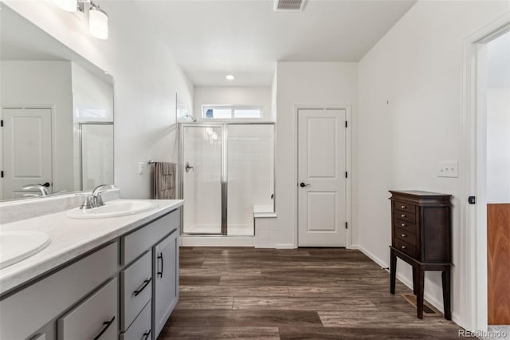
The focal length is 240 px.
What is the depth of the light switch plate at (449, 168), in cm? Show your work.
Opposite edges: (437, 169), (458, 169)
Actual size ≈ 16.2 cm
Size in the image = 458 - 437 = 21 px
Distance from the camera = focal length × actual size / size in the image = 240 × 16.2 / 21 = 185.1 cm
